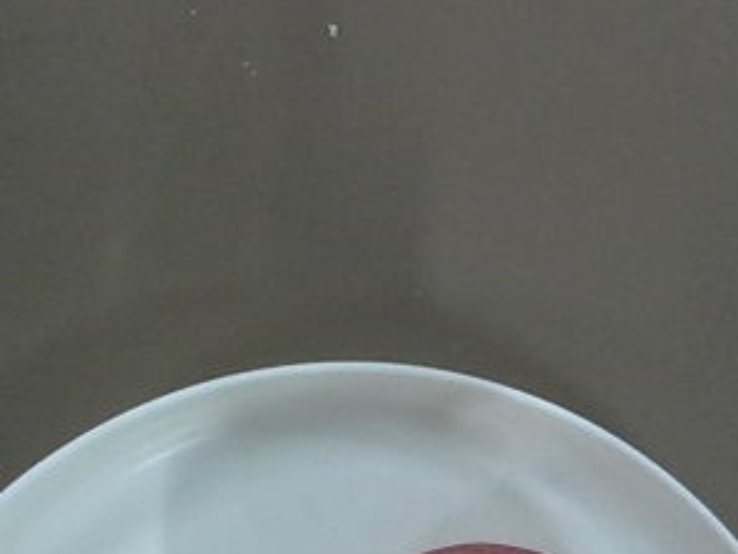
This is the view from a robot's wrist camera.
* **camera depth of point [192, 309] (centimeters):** 22.6
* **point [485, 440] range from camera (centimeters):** 21.3
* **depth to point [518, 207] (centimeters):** 22.7
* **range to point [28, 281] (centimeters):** 22.5
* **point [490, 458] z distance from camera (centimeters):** 21.4
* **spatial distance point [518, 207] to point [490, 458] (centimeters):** 5.0
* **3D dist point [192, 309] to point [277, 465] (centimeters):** 3.5
